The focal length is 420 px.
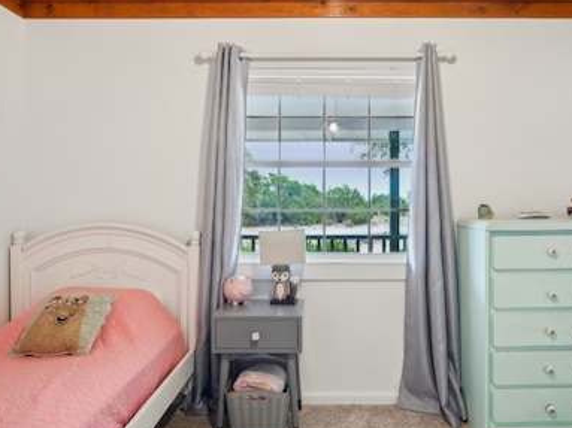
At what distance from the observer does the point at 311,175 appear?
104 inches

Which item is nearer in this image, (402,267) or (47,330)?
(47,330)

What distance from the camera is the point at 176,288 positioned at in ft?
7.89

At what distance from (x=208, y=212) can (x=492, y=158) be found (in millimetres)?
1654

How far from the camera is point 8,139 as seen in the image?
8.18 ft

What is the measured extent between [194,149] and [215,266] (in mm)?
696

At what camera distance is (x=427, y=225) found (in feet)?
7.48

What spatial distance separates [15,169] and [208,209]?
1149mm

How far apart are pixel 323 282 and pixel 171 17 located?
178cm

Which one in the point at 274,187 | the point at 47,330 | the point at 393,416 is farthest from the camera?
the point at 274,187

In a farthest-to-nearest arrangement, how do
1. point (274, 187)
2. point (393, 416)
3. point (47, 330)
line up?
point (274, 187) > point (393, 416) > point (47, 330)

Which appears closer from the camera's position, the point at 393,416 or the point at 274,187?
the point at 393,416

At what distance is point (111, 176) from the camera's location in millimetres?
2551

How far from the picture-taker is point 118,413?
1531 mm

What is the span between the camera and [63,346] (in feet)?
6.13

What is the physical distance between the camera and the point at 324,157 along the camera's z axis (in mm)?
2640

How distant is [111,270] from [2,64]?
1.27 m

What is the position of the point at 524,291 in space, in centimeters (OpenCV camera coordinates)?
(113, 37, 192)

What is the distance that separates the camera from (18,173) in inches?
101

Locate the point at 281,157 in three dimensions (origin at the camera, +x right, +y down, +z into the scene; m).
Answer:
(-0.02, -0.35, 2.66)

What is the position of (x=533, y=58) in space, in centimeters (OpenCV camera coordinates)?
(145, -90, 236)

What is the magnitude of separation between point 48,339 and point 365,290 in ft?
5.17

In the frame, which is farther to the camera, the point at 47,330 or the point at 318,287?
the point at 318,287
